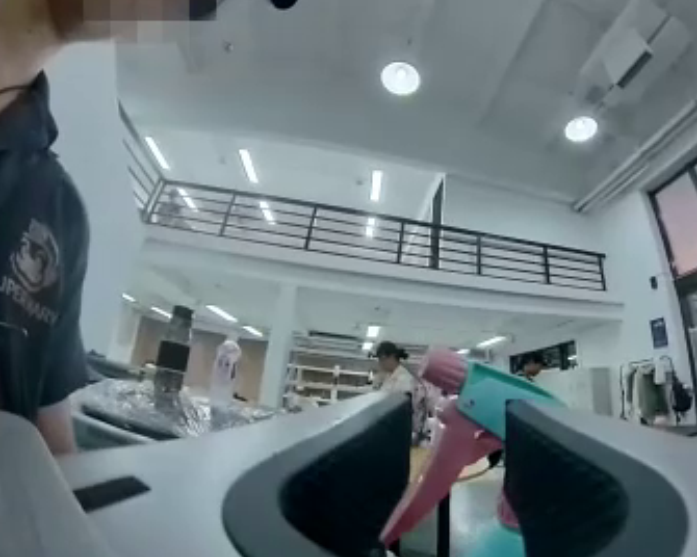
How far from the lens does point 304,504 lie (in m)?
0.076

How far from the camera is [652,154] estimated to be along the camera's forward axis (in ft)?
8.946

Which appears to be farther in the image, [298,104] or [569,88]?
[298,104]

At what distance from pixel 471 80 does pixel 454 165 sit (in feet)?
4.146

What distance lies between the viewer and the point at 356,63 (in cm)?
365.5

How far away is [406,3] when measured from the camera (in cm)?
282.1

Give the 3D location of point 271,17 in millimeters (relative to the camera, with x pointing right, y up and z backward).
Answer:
(-1199, 3151, -3349)

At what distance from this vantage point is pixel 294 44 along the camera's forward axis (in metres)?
3.617

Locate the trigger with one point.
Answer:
[429,468]

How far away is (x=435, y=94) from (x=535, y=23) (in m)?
1.608

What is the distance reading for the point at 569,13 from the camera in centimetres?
225.0

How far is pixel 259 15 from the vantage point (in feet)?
10.997

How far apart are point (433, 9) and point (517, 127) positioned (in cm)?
207.7

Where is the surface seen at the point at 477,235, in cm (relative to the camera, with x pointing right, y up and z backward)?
(178.2, 59.4, -413.5)

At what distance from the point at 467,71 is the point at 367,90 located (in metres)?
1.396

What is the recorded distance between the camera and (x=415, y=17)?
293.8cm

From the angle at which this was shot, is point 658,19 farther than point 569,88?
No

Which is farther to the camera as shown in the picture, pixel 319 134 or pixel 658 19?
pixel 319 134
